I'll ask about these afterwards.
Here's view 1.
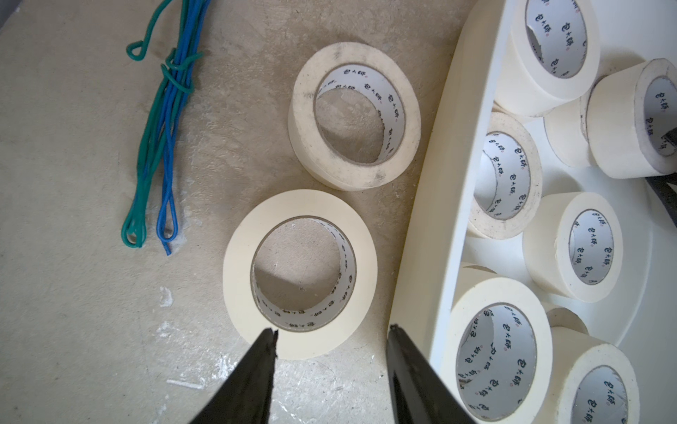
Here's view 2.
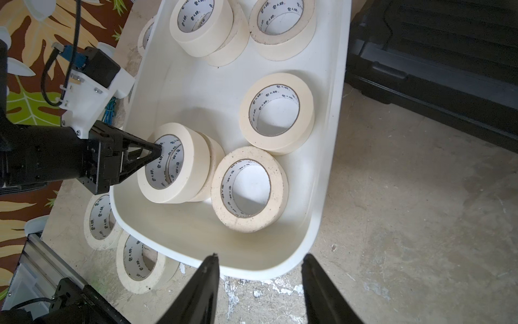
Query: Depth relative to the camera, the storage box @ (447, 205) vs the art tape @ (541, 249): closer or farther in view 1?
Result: closer
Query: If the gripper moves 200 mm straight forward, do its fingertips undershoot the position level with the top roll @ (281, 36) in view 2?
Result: yes
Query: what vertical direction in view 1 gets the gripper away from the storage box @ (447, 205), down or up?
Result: down
